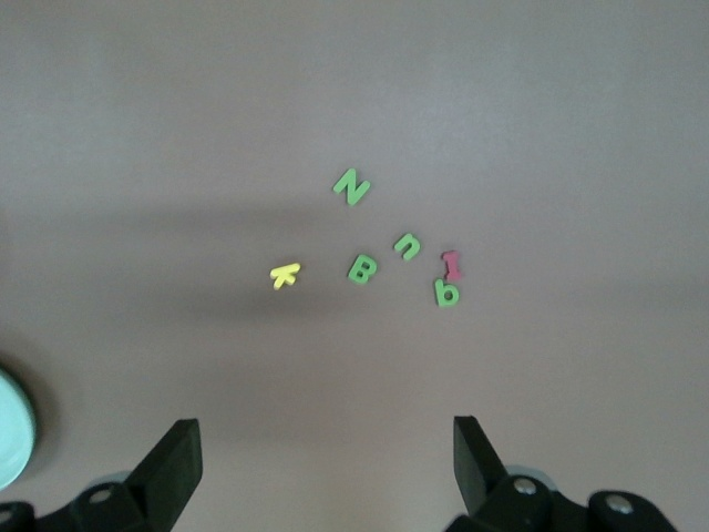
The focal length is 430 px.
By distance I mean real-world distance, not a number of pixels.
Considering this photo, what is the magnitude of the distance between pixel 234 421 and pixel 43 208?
0.334m

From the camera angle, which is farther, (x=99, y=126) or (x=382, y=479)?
(x=382, y=479)

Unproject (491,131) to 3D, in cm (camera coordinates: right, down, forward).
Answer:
(14.3, -14.6, 45.6)

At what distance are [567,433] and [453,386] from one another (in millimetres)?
163

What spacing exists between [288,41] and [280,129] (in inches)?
3.43

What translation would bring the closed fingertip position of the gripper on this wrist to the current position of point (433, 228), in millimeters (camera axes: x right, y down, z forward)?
(97, -103, 317)

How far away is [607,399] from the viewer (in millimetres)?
527

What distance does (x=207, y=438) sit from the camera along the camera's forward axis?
0.545 meters

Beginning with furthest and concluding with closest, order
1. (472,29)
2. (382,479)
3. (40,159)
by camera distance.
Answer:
(382,479), (40,159), (472,29)

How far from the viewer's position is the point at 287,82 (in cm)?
44.7

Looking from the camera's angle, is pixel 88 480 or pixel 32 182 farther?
pixel 88 480

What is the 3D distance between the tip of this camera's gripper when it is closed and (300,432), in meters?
0.411

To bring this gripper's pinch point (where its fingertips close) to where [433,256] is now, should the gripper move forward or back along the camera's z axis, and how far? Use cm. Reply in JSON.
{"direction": "forward", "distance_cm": 32.5}

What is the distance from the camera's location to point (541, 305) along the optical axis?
1.642ft

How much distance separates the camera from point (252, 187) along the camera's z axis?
1.549ft

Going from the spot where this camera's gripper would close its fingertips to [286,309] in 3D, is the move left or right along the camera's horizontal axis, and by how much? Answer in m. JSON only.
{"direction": "left", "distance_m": 0.072}

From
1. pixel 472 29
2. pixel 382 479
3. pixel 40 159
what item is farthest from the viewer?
pixel 382 479

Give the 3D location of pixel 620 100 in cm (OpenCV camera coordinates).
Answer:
(27.8, -17.6, 44.7)

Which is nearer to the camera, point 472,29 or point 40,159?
point 472,29

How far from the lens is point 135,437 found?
545 millimetres

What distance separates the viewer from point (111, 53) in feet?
1.449

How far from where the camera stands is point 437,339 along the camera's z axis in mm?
511

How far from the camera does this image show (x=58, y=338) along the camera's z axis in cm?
51.5

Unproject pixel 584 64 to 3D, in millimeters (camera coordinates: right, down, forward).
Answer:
(235, -210, 440)

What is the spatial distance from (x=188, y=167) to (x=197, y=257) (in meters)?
0.101

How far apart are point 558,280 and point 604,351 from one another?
0.109 meters

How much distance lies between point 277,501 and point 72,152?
49.3 cm
